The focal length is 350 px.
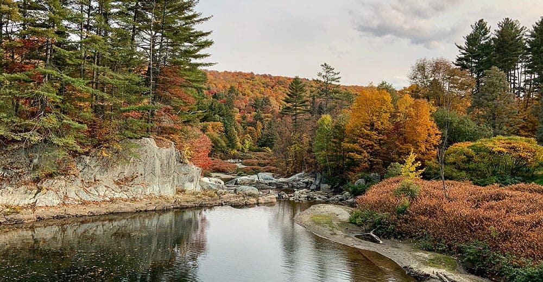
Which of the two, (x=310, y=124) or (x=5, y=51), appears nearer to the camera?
(x=5, y=51)

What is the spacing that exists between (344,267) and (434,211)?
656cm

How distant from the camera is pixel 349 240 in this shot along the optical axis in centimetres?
2061

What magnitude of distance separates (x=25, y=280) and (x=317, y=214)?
19.3 m

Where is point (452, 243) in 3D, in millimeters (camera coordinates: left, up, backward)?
(-8781, -4992, -16906)

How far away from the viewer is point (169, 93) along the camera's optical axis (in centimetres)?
3316

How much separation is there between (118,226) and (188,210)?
7870 millimetres

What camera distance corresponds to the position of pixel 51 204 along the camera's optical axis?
77.8 feet

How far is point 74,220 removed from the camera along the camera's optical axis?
23.1 metres

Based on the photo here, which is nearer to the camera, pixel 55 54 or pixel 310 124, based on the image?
pixel 55 54

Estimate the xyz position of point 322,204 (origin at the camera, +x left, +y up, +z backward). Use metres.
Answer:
(-4.55, -5.70, -31.17)

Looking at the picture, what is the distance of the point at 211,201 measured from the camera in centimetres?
3262

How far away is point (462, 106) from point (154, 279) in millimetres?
46517

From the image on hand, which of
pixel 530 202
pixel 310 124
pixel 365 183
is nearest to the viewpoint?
pixel 530 202

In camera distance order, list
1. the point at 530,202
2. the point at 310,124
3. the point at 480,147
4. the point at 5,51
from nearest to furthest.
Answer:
the point at 530,202, the point at 5,51, the point at 480,147, the point at 310,124

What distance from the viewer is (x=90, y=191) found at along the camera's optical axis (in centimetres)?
2636

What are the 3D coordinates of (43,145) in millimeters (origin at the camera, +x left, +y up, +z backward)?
(15919, -303, -24234)

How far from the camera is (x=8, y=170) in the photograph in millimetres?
23281

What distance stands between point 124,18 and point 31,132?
37.6 ft

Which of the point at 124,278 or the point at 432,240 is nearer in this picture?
the point at 124,278

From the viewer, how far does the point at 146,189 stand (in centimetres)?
2983

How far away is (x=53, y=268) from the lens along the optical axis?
14023 millimetres

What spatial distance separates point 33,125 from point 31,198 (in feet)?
15.8
